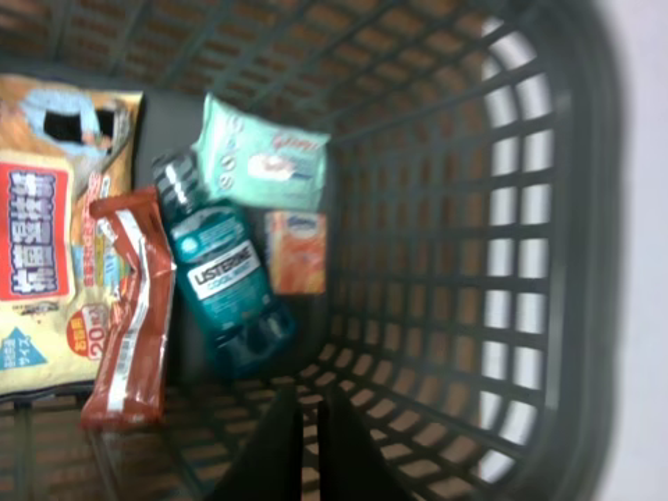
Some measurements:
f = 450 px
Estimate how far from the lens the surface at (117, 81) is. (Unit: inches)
12.8 in
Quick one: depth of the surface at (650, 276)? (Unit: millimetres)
491 mm
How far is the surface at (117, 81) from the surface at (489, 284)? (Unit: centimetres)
30.8 cm
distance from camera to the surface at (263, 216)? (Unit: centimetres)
39.7 cm
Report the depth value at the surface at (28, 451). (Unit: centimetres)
23.8 cm
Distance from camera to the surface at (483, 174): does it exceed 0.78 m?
no
